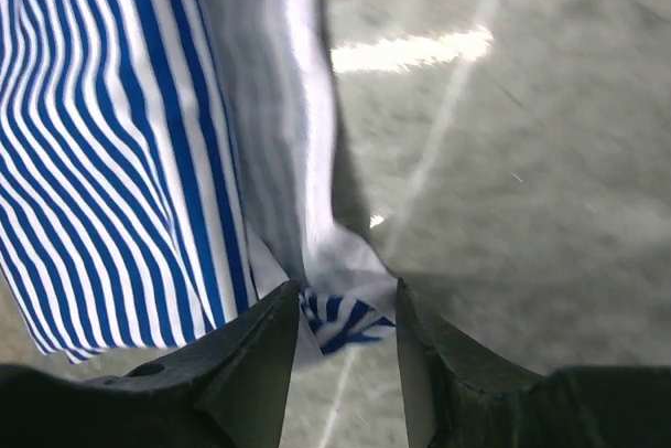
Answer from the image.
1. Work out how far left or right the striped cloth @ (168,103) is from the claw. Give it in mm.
Left: 55 mm
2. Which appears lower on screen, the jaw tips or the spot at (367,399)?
The spot at (367,399)
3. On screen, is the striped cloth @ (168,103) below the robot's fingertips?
No
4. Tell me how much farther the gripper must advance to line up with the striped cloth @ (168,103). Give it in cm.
3.6 cm
